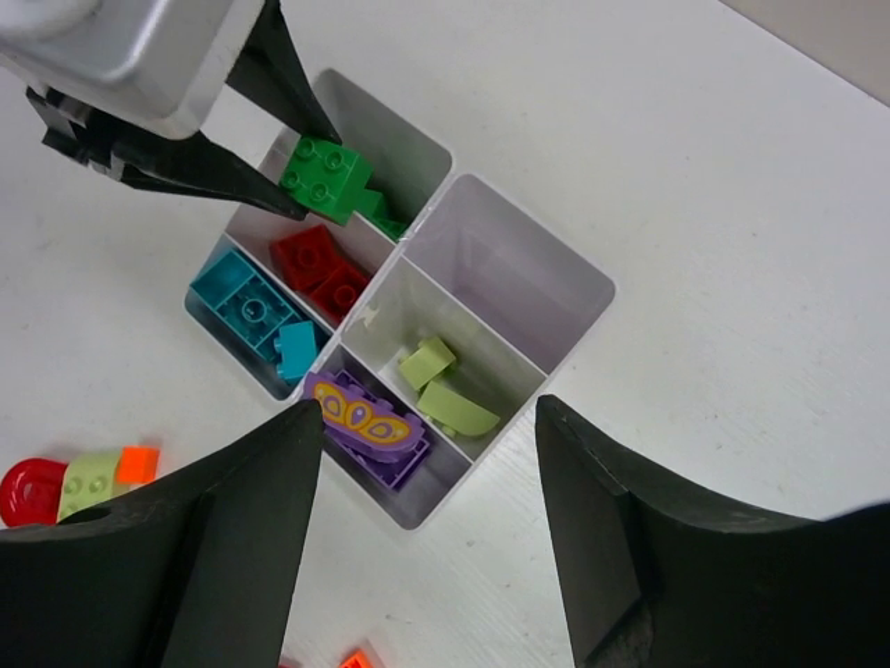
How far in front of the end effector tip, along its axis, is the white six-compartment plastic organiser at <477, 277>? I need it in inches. About 7.0 inches along the axis.
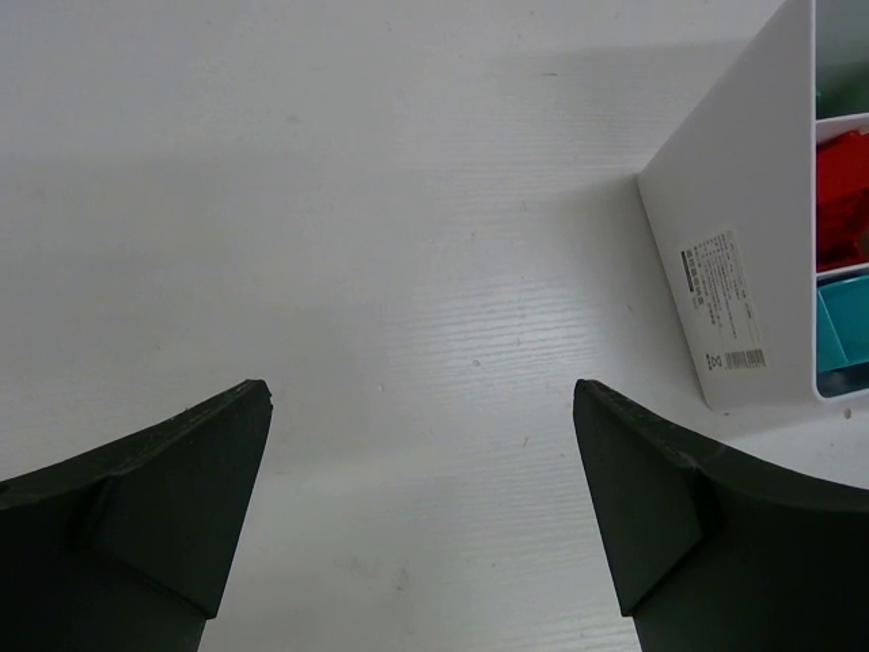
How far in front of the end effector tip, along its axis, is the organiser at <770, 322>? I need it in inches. About 2.4 inches along the axis.
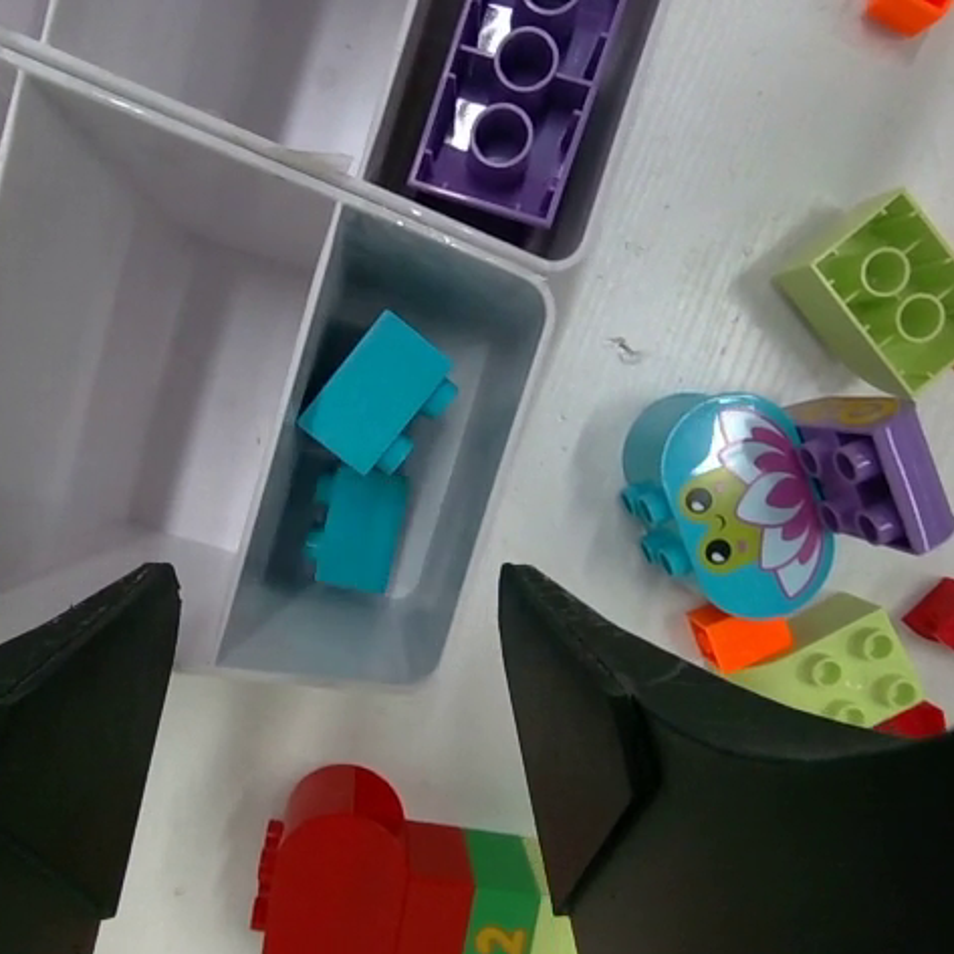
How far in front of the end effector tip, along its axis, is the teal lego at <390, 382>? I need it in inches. About 1.7 inches along the axis.
